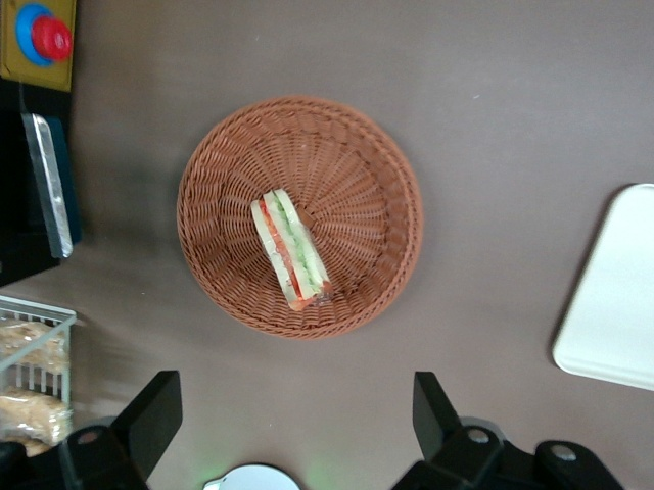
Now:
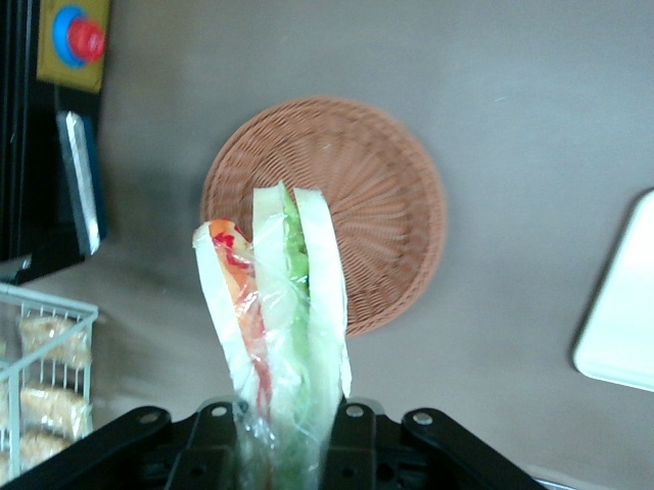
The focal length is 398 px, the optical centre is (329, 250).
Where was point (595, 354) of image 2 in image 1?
[574, 349]
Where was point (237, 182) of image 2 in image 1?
[214, 181]
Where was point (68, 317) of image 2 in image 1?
[45, 322]
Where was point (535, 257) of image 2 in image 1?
[514, 255]
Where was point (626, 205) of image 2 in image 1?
[603, 202]
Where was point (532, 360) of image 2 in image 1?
[513, 357]
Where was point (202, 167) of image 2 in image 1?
[178, 167]
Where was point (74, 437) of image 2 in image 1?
[53, 441]
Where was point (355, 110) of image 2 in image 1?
[329, 109]
